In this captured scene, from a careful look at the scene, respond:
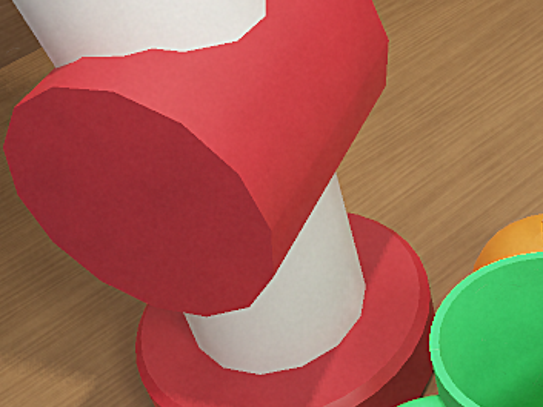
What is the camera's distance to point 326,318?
0.382m

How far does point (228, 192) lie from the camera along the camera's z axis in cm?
29.3

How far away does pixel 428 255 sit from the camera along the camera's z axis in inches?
18.47

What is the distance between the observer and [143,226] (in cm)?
32.4

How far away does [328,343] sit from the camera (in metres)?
0.389
